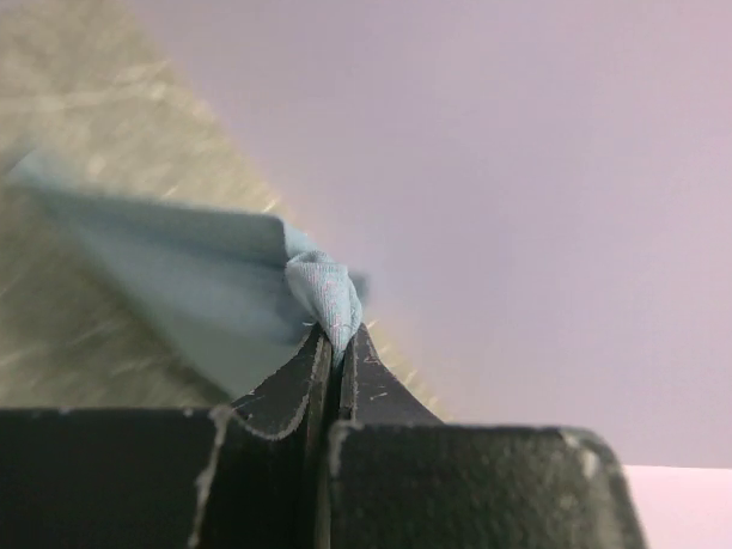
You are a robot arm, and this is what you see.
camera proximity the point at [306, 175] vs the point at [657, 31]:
point at [657, 31]
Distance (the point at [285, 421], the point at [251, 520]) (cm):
2.4
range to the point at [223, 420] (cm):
3.7
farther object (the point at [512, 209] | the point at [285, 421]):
point at [512, 209]
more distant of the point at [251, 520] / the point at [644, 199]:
point at [644, 199]
